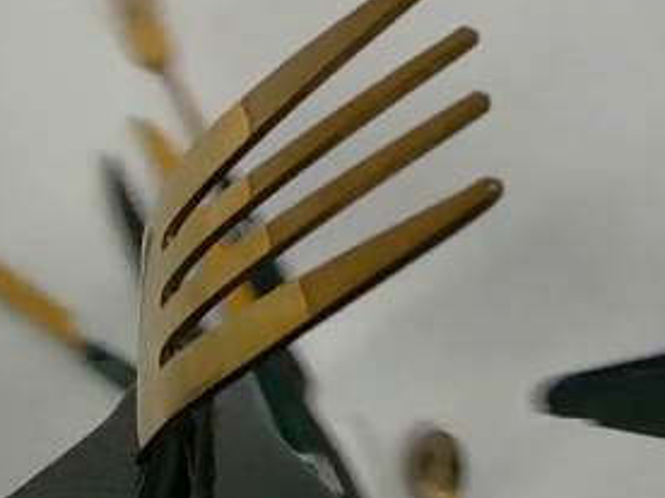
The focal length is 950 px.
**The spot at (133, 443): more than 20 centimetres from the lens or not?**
no

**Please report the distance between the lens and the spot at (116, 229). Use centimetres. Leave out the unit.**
42.5

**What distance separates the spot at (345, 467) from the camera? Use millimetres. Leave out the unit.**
478

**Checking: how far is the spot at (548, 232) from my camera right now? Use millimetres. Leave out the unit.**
608

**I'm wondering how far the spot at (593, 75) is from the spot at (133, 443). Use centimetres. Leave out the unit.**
62.0

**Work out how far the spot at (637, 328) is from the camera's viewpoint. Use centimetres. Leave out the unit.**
64.5

